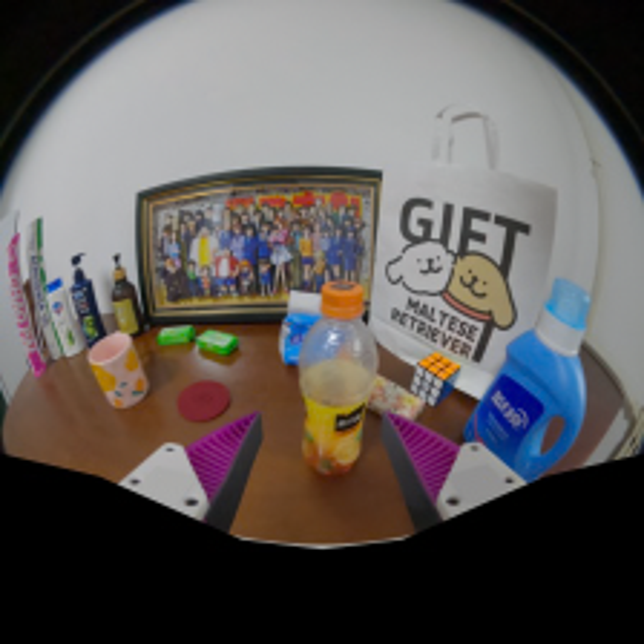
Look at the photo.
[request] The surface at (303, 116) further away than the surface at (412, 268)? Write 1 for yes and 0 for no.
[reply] 1
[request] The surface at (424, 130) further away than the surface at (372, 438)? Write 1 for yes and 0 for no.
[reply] 1
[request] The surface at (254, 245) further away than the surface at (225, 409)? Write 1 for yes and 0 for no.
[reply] 1
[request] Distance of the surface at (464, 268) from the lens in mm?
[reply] 319 mm
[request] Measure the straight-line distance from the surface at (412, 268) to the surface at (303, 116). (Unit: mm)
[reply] 472 mm
